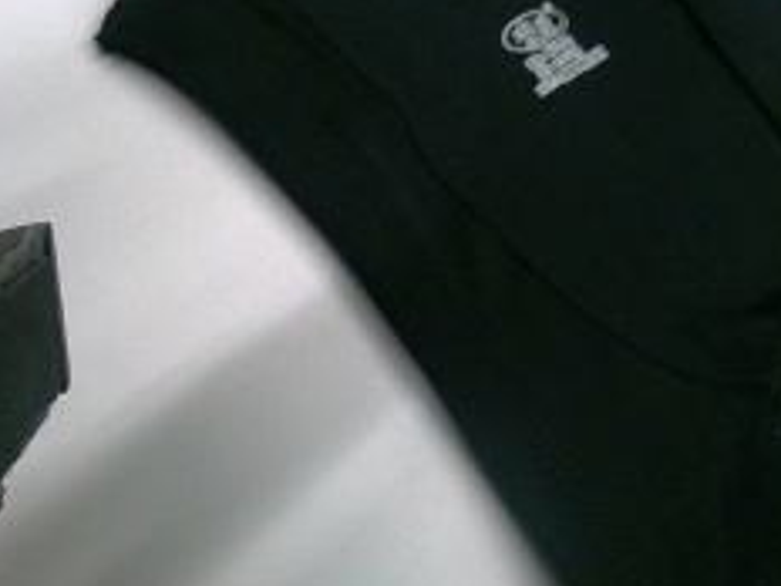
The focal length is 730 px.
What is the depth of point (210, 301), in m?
0.144
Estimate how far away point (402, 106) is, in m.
0.174
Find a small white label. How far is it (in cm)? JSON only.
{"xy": [550, 48], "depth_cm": 19.9}
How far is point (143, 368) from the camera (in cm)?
13.5
